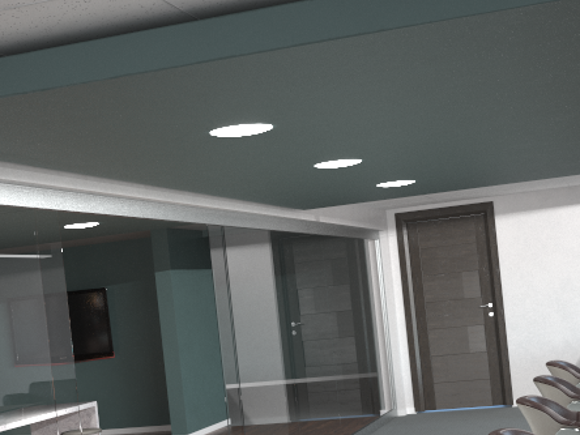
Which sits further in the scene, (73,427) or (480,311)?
(480,311)

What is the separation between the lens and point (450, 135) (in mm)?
5422

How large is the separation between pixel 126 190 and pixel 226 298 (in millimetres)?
1767

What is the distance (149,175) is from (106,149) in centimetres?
104

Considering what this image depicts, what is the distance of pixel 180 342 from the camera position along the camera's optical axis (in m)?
12.0

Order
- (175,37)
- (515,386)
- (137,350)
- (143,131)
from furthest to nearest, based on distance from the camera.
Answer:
(137,350), (515,386), (143,131), (175,37)

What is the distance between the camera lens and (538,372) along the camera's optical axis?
12.0 metres

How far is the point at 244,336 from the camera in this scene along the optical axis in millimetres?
7719

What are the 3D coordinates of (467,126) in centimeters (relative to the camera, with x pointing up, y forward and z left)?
(40, 517, -77)

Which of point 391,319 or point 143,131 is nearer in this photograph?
point 143,131

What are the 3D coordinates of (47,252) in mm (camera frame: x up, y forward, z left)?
(-159, 5219, 1098)

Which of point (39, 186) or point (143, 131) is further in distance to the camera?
point (39, 186)

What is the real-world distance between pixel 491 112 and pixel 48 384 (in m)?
2.23

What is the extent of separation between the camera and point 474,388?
12.2 metres

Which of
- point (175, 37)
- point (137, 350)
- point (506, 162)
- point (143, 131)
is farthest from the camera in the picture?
point (137, 350)

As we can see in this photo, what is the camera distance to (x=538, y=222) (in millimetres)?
12014

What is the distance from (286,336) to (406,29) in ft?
18.8

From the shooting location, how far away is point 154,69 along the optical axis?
3.28 meters

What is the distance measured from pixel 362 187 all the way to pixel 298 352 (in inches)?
71.8

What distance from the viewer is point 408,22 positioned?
3089mm

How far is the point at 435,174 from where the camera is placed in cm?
728

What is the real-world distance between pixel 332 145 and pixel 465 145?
0.90 meters

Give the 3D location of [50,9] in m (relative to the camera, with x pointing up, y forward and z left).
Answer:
(0.55, 3.13, 0.64)
